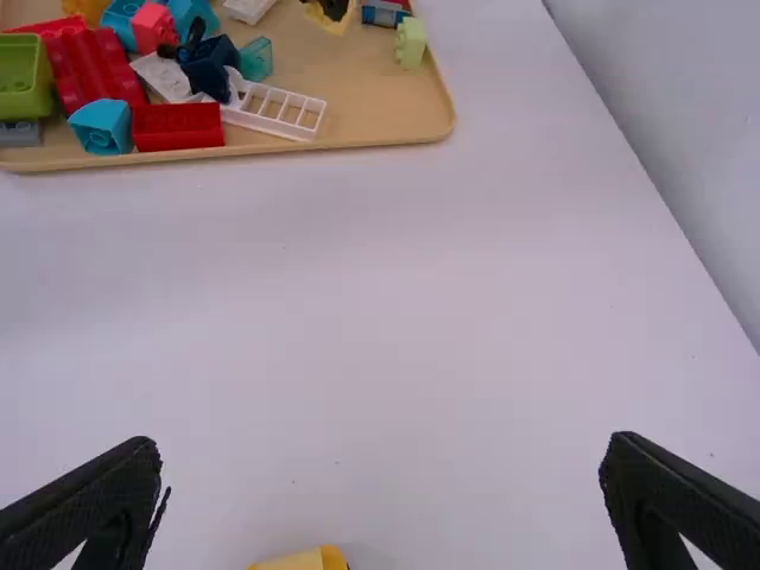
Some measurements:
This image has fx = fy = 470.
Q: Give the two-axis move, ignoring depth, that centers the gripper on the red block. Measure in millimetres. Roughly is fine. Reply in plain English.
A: Needs 154 millimeters left and 31 millimeters up to point at the red block.
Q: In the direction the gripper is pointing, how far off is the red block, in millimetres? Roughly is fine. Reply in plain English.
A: 297 millimeters from the fingertips.
